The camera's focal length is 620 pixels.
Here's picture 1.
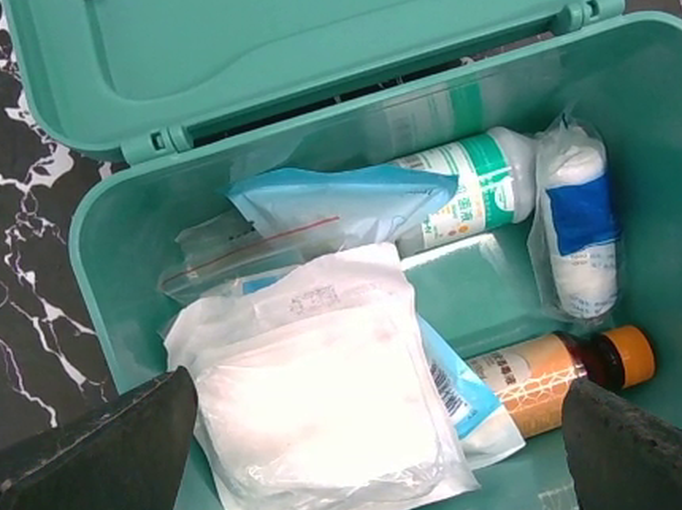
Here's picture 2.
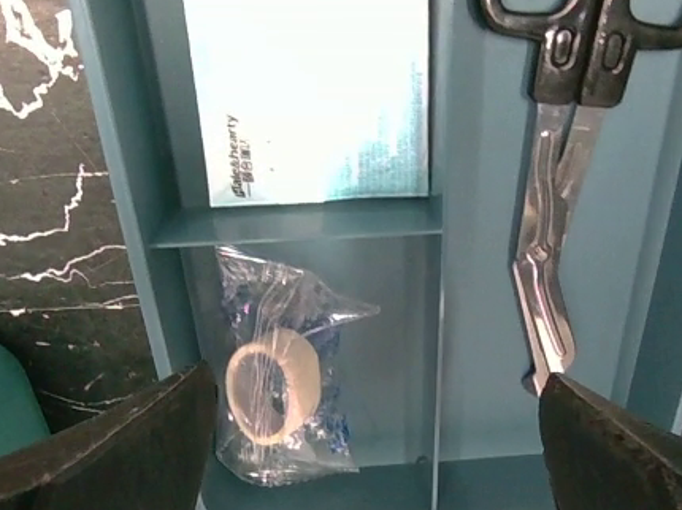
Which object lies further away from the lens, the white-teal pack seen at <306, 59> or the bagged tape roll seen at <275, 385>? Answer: The bagged tape roll.
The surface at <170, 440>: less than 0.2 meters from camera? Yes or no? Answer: Yes.
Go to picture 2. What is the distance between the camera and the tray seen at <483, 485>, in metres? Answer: 0.212 meters.
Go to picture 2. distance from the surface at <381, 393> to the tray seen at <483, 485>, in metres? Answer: 0.050 meters.
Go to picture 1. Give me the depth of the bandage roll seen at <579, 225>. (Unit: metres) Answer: 0.269 meters.
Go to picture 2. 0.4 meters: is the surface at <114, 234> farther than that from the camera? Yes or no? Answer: No.
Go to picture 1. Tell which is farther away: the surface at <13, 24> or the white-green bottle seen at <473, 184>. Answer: The white-green bottle seen at <473, 184>.
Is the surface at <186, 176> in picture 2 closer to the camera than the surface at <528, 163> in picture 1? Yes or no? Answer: Yes.
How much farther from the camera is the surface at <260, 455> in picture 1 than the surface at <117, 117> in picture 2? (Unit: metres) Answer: 0.070 meters.
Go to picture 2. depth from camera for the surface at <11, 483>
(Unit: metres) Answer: 0.081 meters.
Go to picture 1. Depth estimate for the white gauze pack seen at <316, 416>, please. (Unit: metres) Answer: 0.217 meters.
